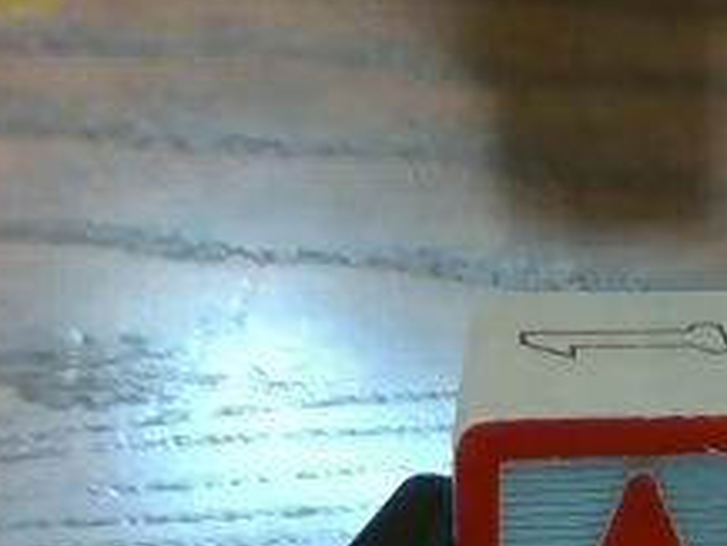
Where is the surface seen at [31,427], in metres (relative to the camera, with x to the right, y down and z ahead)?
(-0.043, 0.020, 0.164)

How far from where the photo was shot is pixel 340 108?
0.469ft

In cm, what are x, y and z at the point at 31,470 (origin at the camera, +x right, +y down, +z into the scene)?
(-4.3, 2.6, 16.7)

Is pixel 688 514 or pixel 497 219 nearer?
pixel 688 514

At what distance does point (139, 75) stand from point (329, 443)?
0.056 m

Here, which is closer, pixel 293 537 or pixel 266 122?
pixel 266 122

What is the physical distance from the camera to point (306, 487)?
16.2 centimetres

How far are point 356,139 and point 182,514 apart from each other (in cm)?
6.0

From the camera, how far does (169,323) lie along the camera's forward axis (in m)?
0.157

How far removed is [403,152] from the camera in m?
0.144

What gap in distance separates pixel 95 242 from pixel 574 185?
6.3 centimetres

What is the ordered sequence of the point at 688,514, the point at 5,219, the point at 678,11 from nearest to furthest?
the point at 688,514 → the point at 678,11 → the point at 5,219

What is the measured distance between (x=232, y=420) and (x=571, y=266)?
0.051m

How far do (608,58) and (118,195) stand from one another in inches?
2.58

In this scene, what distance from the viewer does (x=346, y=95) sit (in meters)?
0.142

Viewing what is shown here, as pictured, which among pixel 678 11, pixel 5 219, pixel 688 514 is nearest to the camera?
pixel 688 514

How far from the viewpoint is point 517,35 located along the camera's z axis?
0.447 feet

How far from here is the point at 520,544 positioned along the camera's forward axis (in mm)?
83

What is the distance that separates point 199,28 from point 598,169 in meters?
0.053

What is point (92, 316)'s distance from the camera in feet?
0.517

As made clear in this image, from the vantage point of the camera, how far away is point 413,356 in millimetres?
153

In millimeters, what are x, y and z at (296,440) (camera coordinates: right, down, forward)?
(-8, 23, 160)
